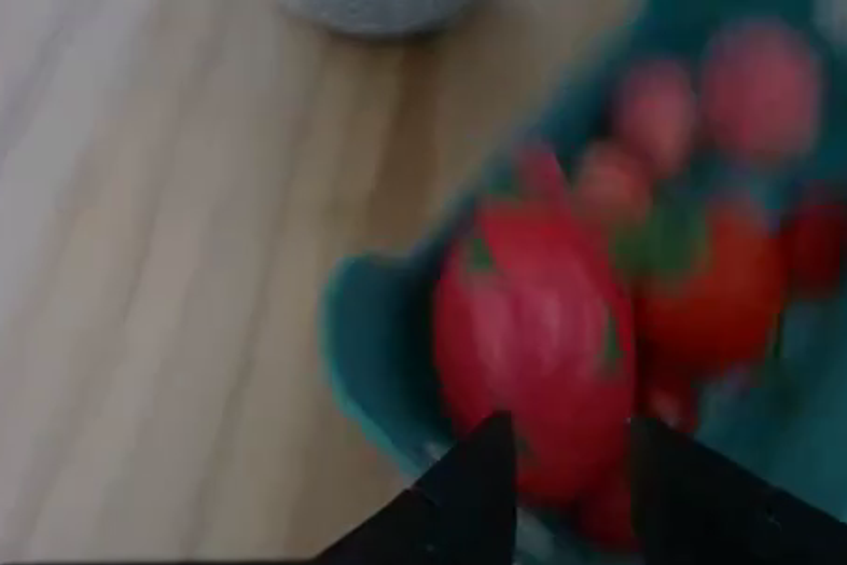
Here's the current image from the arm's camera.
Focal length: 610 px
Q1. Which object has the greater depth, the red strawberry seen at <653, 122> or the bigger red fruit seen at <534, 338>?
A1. The red strawberry

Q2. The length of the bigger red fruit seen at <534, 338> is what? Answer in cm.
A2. 6.5 cm

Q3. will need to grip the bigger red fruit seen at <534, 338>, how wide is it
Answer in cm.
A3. 4.2 cm

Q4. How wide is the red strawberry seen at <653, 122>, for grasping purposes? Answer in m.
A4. 0.022 m

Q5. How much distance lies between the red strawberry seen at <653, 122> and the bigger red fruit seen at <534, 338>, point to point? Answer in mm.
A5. 77 mm

